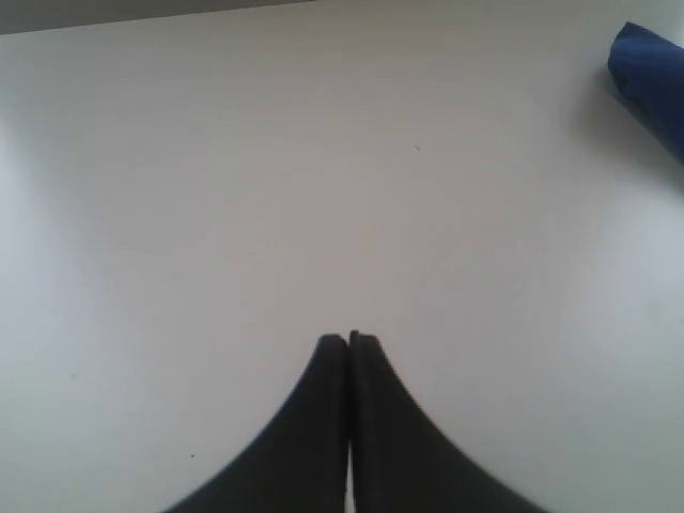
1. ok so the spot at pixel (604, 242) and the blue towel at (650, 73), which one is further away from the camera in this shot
the blue towel at (650, 73)
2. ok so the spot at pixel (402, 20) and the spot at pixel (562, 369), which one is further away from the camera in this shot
the spot at pixel (402, 20)
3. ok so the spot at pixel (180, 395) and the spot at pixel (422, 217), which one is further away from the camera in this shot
the spot at pixel (422, 217)
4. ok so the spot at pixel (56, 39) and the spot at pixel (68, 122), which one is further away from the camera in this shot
the spot at pixel (56, 39)
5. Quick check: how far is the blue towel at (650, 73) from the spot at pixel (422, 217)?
0.228 m
